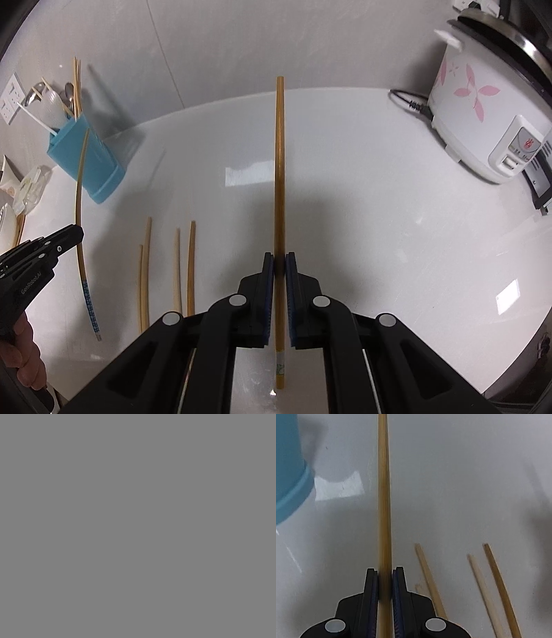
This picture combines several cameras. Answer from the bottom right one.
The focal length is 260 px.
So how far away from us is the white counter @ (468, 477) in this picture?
286 millimeters
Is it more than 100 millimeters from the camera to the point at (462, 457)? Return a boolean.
True
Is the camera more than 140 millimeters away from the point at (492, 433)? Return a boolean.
True
